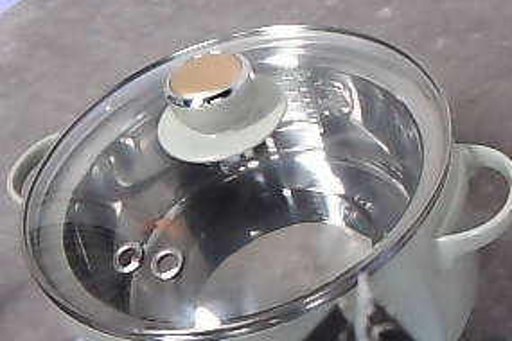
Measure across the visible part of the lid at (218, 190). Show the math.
Physical size ≈ 23.0 cm
Edge pixels: (31, 266), (443, 101)
Size in pixels = √((443 - 31)² + (266 - 101)²) = 444 px
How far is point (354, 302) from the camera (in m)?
0.128
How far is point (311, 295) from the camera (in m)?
0.373
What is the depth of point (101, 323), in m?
0.380
